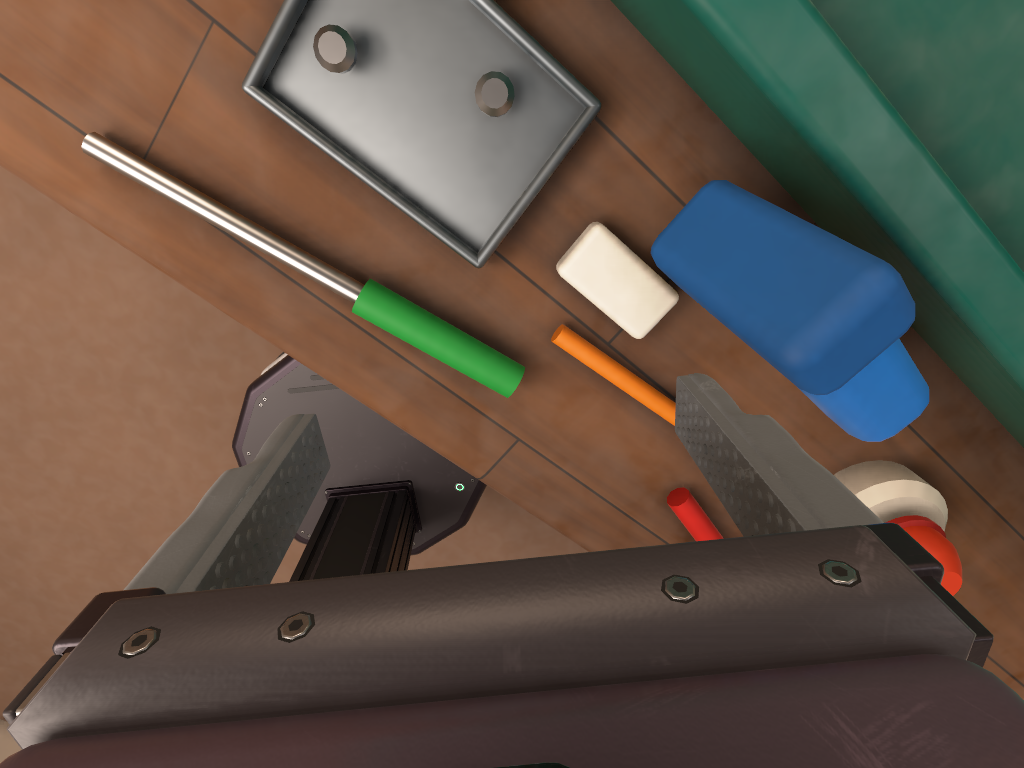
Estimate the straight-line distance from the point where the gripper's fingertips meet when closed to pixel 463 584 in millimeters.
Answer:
93

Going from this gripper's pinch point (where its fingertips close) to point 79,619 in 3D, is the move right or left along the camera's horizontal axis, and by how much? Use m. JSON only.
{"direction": "left", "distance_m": 0.067}

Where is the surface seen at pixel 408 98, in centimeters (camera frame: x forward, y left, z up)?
(32.8, 6.6, 18.1)

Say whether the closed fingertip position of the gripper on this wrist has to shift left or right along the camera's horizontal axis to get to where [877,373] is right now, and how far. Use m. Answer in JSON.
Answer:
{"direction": "right", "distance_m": 0.203}

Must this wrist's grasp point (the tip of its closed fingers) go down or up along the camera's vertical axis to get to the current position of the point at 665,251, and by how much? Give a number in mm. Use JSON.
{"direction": "up", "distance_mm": 88}

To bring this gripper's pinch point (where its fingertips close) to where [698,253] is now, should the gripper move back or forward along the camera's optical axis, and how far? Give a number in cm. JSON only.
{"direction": "forward", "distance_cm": 11.5}

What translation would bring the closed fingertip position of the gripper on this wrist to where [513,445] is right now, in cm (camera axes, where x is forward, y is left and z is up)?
(28.0, -0.5, -4.1)

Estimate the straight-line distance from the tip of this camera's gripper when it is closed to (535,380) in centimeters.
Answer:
25.7

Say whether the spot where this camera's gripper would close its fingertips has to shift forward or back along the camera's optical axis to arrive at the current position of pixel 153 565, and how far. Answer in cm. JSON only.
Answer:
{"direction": "back", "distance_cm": 6.3}

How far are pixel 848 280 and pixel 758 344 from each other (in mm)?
43

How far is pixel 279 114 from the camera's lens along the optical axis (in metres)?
0.315

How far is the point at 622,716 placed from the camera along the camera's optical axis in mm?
52

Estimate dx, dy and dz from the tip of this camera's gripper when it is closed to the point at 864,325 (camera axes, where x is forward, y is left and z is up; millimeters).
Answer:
(53, -152, 37)

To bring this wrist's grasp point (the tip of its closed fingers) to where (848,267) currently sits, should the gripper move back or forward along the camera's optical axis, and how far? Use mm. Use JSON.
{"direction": "forward", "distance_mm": 54}

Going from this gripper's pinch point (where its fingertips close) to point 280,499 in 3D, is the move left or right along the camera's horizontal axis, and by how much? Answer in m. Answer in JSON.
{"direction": "left", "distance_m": 0.055}

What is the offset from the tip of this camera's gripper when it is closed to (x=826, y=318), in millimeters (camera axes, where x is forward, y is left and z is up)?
(54, -136, 40)

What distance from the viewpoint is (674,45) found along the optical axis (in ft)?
0.973

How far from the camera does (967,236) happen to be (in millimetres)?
293

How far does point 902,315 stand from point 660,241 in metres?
0.126

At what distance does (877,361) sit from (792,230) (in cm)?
9.1
